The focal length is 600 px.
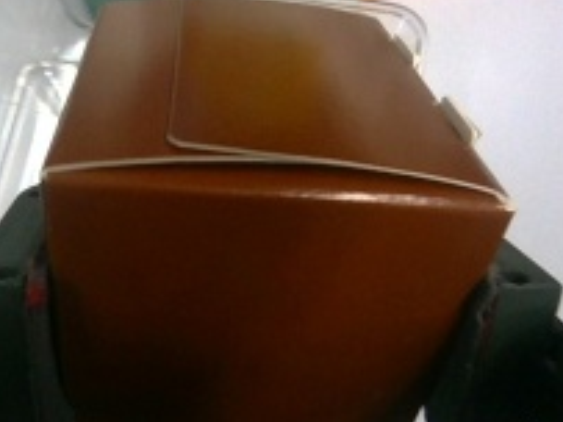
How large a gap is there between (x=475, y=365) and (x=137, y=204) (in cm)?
4.8

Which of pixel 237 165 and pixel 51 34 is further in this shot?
pixel 51 34

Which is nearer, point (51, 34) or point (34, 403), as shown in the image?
point (34, 403)

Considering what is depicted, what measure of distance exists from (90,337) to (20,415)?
1.4cm

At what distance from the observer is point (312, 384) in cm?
8.4

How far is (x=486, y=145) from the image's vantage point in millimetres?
262

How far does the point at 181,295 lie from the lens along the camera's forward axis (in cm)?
7.5

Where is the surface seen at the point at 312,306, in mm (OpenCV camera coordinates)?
(3, 12, 78)

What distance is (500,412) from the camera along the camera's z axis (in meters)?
0.086

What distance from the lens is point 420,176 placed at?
0.076 m

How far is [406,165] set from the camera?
0.253ft

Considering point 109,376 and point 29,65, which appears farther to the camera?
point 29,65

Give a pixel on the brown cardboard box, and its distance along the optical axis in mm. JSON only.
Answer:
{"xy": [267, 276], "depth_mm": 75}

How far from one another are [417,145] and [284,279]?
0.97 inches

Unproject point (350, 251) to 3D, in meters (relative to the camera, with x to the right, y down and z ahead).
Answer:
(0.008, 0.005, 0.075)

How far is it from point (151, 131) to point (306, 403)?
0.142ft

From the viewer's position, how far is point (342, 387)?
8.6 centimetres

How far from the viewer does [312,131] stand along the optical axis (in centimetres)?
7.9
